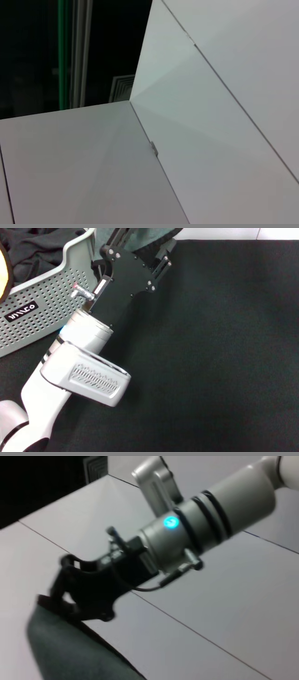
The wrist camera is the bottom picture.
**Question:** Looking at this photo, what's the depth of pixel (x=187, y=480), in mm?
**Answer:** ~845 mm.

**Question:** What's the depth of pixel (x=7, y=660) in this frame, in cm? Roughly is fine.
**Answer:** ~53 cm.

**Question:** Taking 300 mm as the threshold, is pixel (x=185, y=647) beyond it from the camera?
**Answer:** Yes.

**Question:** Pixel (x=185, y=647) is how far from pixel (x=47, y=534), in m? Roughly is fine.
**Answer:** ~0.49 m.

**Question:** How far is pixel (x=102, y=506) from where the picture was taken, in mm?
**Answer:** ~885 mm.

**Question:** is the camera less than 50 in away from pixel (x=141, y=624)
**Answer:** Yes.

